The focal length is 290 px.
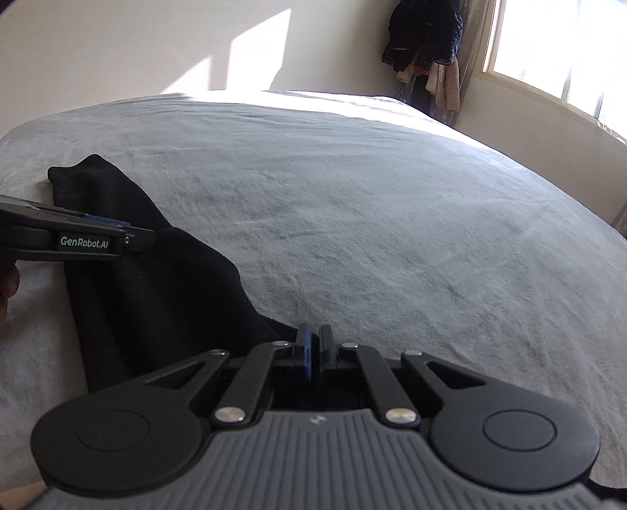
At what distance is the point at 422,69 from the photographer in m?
1.725

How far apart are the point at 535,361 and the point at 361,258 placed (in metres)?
0.170

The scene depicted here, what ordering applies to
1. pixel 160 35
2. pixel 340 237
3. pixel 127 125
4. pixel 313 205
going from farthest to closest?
1. pixel 160 35
2. pixel 127 125
3. pixel 313 205
4. pixel 340 237

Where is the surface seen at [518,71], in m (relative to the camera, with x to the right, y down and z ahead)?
(1.591, -1.484, 1.501)

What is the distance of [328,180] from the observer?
0.355 m

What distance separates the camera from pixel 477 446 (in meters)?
0.042

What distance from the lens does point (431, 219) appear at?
32.3 centimetres

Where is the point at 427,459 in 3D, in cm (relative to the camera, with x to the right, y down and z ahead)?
(2.1, 3.7, 4.2)

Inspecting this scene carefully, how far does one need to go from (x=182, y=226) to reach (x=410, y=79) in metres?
2.301

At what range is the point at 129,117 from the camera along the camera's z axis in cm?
54.5

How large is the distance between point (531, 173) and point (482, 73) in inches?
59.47

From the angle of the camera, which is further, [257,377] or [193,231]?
[193,231]

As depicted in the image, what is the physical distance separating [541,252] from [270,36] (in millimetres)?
1771

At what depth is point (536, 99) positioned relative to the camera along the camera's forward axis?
1.429 metres

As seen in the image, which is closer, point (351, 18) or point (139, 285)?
point (139, 285)

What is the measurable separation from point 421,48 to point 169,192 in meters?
2.168

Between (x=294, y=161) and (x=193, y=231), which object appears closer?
(x=193, y=231)

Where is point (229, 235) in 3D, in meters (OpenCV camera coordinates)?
(-0.071, -0.021, 0.232)

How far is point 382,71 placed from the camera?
197.2 centimetres

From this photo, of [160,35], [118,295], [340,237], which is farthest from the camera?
[160,35]

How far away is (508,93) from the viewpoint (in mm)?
1579

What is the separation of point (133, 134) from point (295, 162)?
33.6 centimetres

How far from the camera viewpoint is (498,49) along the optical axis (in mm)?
1528
